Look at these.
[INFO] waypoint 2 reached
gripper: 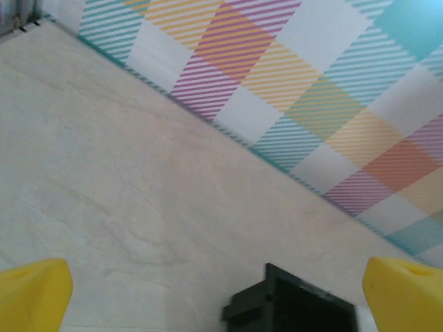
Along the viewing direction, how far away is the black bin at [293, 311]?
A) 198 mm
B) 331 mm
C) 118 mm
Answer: B
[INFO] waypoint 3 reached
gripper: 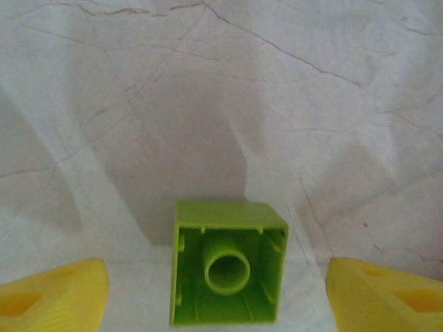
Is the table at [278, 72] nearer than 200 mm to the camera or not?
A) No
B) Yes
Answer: B
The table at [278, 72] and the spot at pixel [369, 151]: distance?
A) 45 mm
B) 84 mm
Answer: A
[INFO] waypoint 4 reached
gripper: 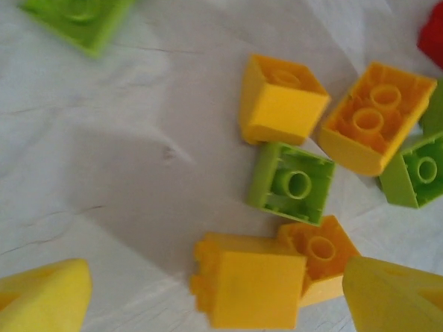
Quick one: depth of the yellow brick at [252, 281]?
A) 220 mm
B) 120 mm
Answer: B
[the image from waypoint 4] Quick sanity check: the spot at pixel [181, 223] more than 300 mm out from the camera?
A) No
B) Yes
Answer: A
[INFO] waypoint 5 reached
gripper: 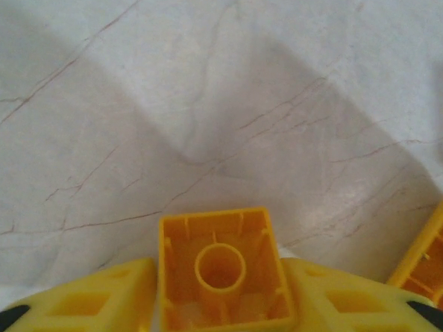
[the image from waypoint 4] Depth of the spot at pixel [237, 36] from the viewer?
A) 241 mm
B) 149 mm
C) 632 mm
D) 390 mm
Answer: B
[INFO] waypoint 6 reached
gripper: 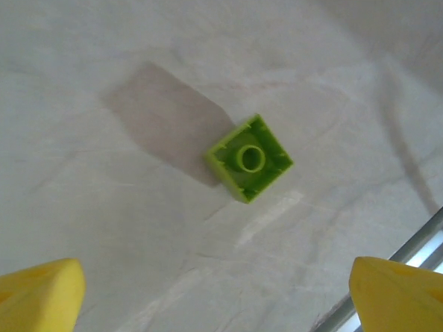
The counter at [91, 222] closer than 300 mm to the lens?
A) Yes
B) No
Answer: A
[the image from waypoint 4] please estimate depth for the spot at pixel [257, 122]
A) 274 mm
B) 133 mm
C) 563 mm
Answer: B
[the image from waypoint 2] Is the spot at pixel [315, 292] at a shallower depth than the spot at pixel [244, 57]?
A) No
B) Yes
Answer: B
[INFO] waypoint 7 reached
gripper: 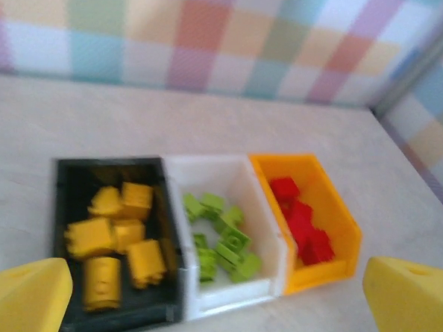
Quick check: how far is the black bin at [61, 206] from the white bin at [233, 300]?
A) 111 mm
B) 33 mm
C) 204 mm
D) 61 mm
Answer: C
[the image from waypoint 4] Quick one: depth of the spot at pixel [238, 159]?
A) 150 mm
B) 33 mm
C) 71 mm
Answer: A
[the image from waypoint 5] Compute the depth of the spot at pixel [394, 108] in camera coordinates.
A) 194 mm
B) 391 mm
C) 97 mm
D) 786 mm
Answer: C
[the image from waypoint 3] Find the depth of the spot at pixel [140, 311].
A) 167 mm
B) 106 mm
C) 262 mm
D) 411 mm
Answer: B
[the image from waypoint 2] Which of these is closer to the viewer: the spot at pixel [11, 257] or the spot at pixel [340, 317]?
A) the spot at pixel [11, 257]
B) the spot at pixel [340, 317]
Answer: A
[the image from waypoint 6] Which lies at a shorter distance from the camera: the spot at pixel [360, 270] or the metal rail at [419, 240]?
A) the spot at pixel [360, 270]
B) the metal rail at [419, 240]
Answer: A
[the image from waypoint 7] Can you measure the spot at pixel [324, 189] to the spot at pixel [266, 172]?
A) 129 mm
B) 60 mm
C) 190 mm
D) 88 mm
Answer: D
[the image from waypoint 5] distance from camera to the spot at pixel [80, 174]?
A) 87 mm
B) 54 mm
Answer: A
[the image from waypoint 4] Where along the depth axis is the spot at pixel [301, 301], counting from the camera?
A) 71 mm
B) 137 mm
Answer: B
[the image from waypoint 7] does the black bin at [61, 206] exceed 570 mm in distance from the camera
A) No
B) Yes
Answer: A
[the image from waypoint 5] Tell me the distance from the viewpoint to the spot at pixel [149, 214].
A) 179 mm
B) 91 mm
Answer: B
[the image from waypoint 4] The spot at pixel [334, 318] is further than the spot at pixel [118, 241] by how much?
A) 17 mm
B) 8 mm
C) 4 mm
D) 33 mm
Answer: D
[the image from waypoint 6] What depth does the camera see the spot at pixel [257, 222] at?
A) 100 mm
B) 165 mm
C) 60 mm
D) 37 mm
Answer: B
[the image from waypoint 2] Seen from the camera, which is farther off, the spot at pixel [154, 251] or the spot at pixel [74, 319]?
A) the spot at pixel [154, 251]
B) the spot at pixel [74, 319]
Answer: A
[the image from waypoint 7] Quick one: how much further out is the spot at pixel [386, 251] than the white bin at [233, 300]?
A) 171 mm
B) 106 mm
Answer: A
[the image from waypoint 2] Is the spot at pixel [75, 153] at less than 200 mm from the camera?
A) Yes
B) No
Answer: B
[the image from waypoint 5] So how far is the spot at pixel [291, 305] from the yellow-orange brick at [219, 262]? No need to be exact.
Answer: 23 mm
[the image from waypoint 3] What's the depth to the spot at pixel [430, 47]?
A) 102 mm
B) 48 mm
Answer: A
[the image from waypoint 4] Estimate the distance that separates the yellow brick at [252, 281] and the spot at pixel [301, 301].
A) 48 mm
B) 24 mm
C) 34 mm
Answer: C
